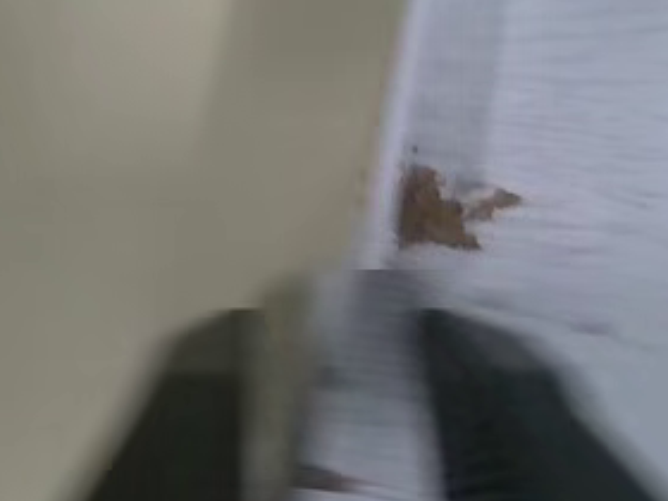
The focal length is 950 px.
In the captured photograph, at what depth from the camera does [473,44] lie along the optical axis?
0.114 m

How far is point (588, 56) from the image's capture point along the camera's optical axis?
0.371 feet

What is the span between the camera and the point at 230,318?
90 mm

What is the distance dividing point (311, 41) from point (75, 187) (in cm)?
3.4

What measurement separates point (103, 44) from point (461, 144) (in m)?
0.046

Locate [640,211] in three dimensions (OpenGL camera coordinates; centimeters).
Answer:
(3.6, 0.5, -11.4)

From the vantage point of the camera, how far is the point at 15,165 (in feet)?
0.378

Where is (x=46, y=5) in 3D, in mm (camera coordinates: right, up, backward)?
(-36, 31, -116)

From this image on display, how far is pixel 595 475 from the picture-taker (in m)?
0.075

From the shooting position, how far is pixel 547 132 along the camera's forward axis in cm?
11.2

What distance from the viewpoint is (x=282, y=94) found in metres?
0.117

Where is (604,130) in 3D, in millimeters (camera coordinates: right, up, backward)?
(31, 14, -113)

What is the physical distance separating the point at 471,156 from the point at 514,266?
0.045 ft

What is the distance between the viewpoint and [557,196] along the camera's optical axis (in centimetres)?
11.3

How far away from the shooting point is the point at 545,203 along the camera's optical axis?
113 mm

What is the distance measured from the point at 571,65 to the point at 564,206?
0.054 feet
